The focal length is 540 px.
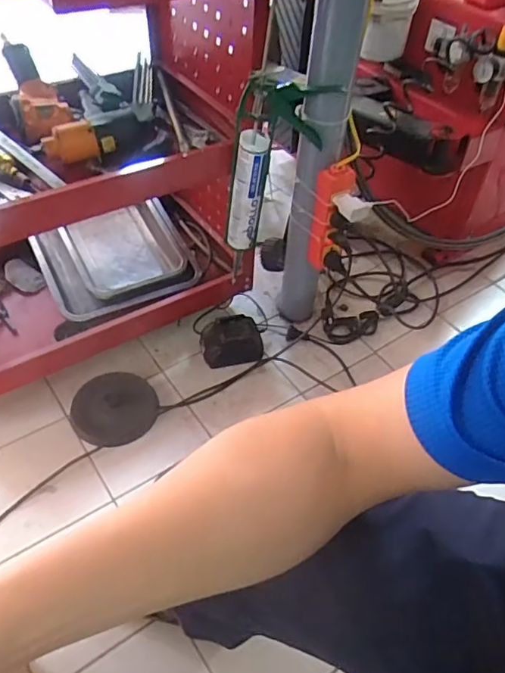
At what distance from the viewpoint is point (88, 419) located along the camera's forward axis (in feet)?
3.128

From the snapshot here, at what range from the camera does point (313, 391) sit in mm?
1033

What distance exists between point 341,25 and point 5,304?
2.545ft

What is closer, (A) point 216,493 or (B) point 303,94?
(A) point 216,493

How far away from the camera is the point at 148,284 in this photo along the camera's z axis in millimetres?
1033

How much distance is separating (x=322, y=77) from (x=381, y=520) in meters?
0.714

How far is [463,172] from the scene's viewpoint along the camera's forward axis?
3.490ft

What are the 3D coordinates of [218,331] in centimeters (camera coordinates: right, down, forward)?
(-6.6, -0.9, 104.0)

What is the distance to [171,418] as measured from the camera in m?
0.978

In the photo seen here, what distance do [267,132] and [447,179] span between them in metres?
0.419

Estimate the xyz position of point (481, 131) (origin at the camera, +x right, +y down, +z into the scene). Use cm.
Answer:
(42.5, -38.0, 99.7)

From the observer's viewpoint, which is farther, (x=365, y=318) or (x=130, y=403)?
(x=365, y=318)

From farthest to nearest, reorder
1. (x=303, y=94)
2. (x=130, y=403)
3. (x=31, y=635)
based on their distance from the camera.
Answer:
(x=130, y=403) → (x=303, y=94) → (x=31, y=635)

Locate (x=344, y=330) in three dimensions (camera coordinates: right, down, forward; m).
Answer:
(0.194, -0.012, 1.123)

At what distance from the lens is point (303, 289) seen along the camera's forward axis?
3.760 ft

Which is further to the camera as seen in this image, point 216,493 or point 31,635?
point 216,493

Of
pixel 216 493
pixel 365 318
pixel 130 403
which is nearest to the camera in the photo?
pixel 216 493

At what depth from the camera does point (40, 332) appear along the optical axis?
1.018 metres

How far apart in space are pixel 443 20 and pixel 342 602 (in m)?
1.044

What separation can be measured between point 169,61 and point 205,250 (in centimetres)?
37.3

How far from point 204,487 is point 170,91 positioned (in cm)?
90.4

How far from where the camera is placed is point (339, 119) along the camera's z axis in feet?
2.717

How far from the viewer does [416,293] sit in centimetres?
119.3
